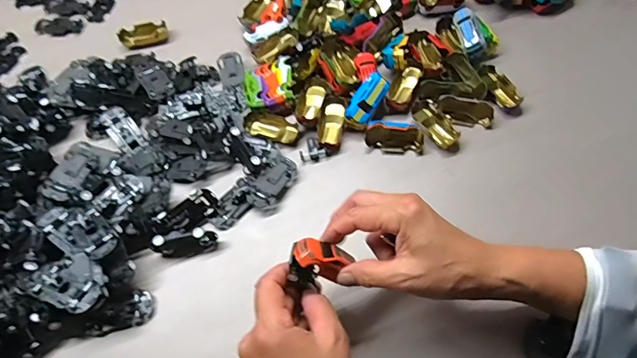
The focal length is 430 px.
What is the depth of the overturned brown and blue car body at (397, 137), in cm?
49.7
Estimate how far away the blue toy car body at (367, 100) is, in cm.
50.2
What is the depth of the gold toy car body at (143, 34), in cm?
59.9
